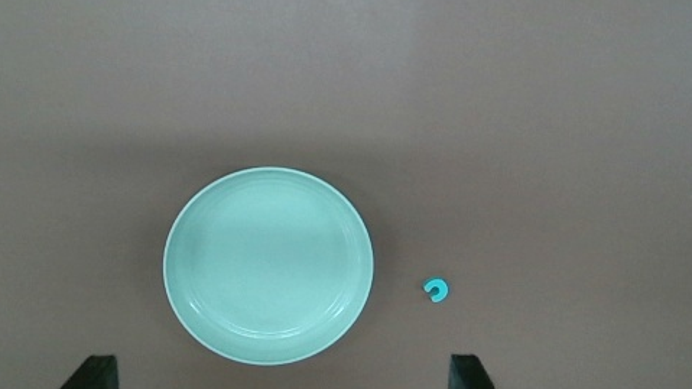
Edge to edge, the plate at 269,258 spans 197 millimeters.
